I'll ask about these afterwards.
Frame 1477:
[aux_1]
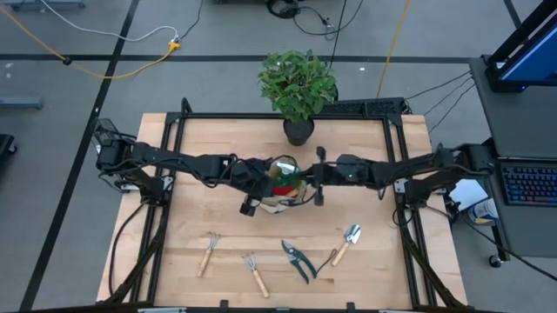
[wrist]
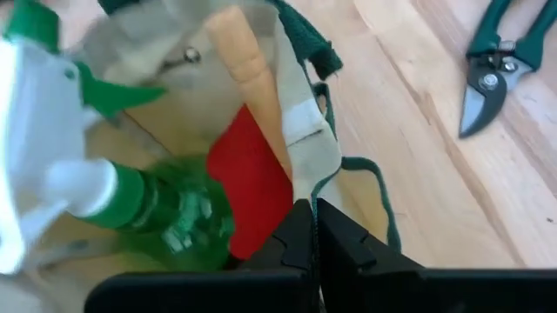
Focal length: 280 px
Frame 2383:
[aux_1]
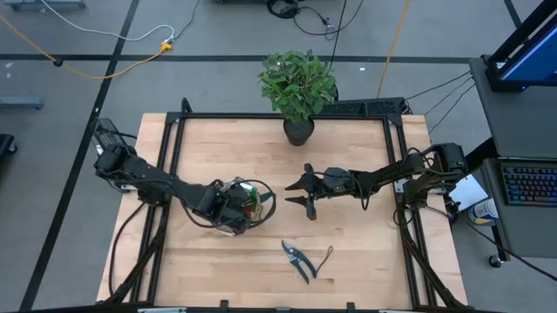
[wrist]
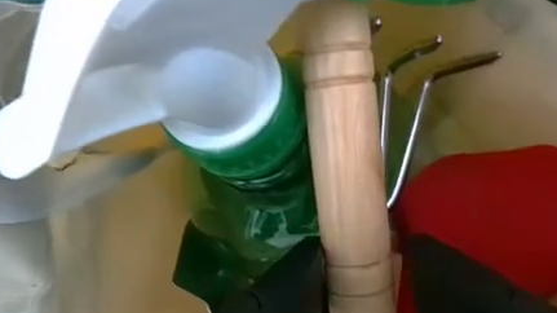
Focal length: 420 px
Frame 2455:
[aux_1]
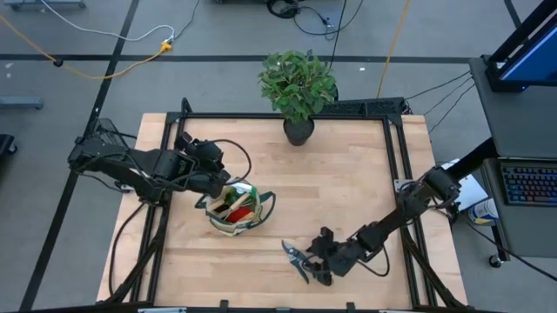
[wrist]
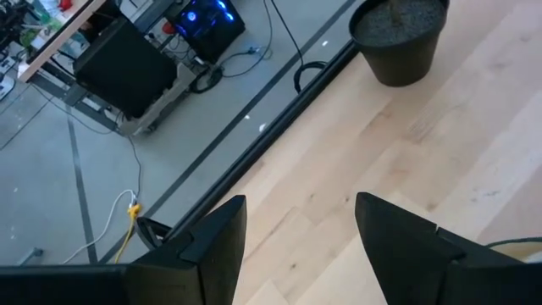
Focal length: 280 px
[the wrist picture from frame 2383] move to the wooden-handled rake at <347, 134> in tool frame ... left by 1 cm, up by 3 cm and back by 1 cm
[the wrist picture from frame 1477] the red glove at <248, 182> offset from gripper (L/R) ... left by 3 cm
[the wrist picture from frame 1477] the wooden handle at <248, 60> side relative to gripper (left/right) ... left
